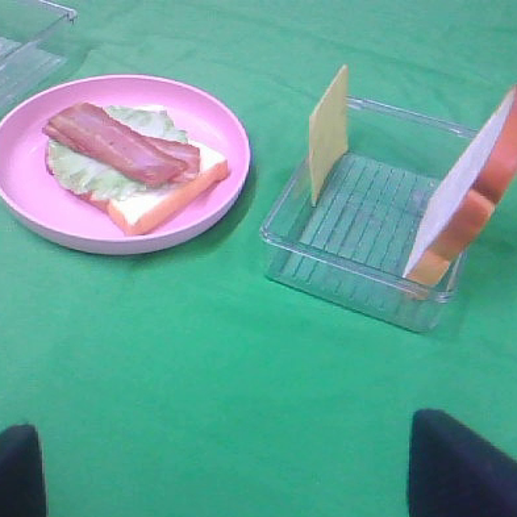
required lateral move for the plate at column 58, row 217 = left
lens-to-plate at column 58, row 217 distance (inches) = 19.7
